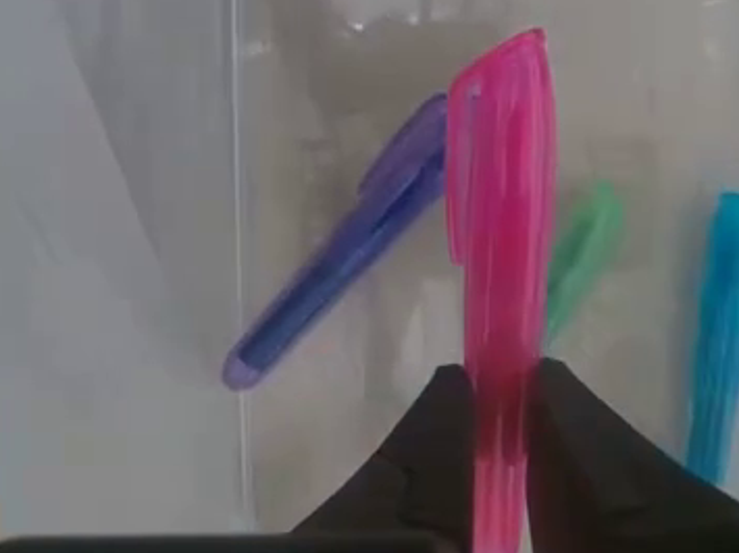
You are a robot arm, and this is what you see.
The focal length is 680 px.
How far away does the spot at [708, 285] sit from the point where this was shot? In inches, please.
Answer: 5.9 in
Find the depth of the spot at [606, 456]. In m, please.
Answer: 0.070 m
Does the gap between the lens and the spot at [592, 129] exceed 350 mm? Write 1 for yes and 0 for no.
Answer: 0
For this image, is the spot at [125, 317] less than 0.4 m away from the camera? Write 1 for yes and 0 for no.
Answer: 1
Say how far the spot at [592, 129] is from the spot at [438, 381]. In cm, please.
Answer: 8.0 cm
